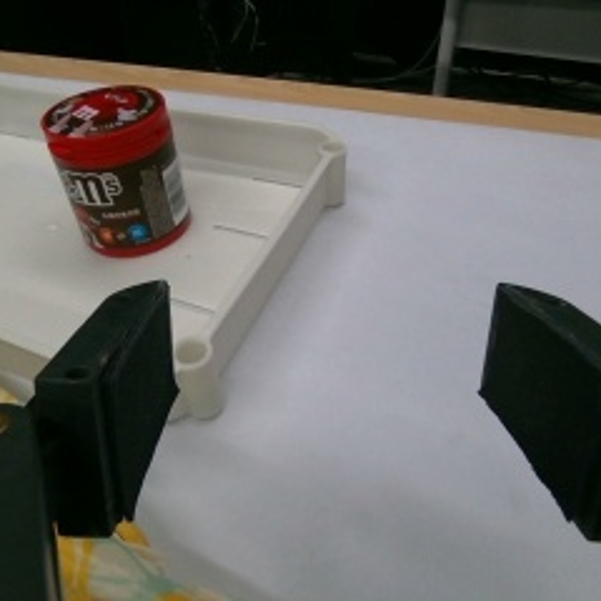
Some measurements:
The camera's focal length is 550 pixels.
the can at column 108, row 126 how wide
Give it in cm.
5.8
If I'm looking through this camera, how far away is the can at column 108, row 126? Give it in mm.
260
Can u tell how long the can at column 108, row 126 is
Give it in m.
0.088
